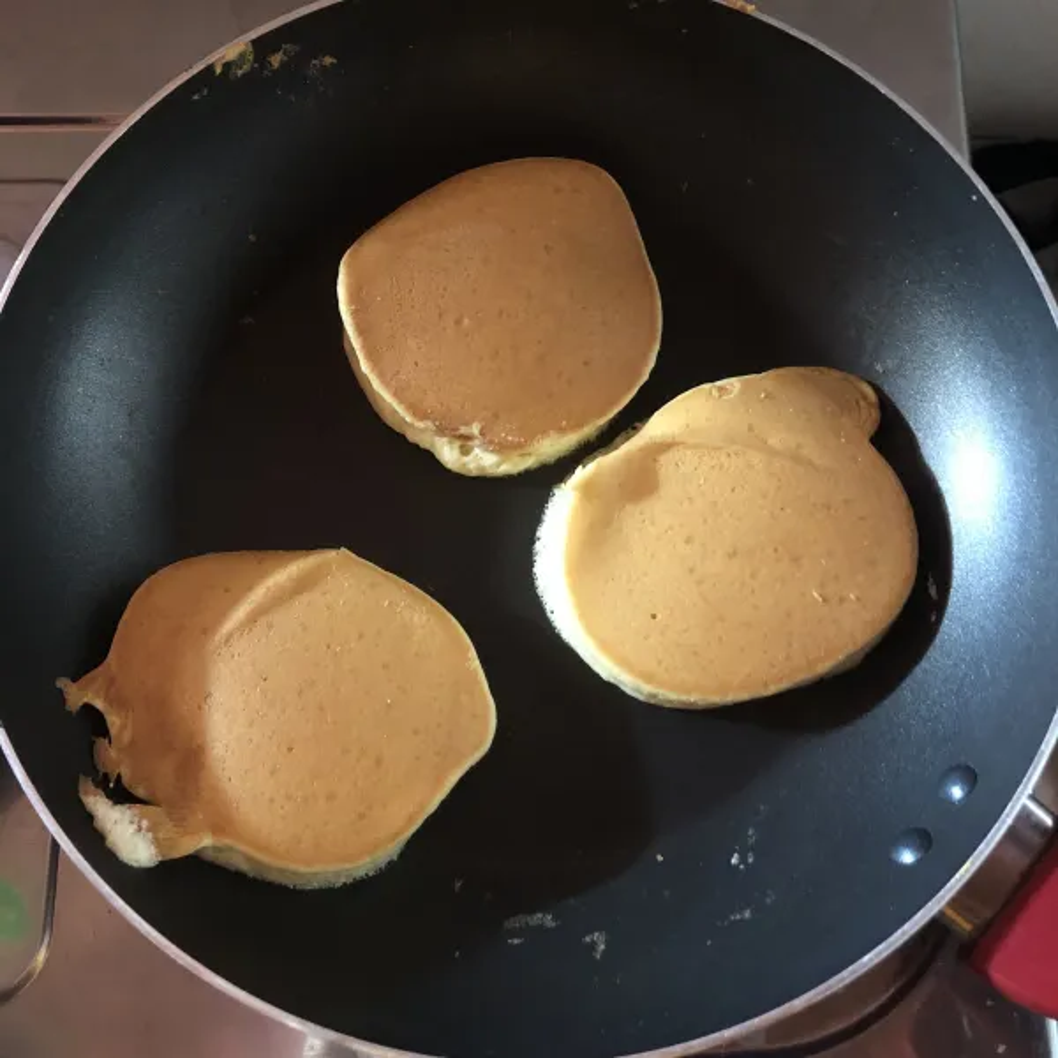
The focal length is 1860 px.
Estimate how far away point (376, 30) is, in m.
0.486
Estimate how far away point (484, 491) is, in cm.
49.7
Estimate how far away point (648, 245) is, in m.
0.512
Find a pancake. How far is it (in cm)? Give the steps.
Position in the image: (283, 716)
Edge pixels: (96, 745), (487, 692)
Size in pixels = sqrt((487 - 96)^2 + (745 - 692)^2) = 395 px
True size: about 10.0 cm
Distance from the camera = focal length * true size / size in pixels = 1860 * 10.0 / 395 = 47.1 cm
